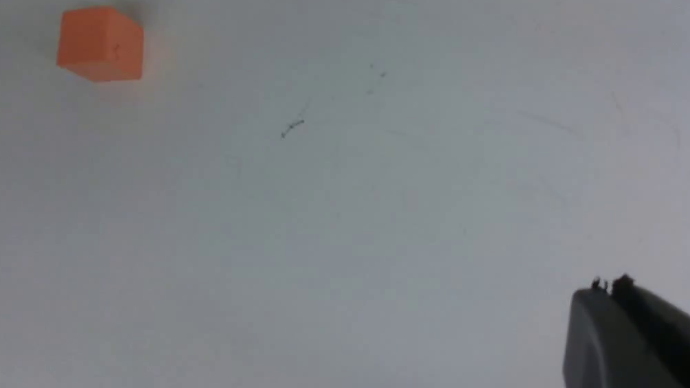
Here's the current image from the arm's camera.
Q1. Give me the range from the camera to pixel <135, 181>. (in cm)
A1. approximately 40.0cm

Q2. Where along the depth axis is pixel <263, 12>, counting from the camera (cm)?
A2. approximately 38.9cm

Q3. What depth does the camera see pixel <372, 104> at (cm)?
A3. approximately 35.9cm

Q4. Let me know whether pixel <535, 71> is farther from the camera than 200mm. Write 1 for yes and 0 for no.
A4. 1

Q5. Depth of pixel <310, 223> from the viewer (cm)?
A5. approximately 35.9cm

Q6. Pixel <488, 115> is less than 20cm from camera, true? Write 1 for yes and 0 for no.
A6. 0

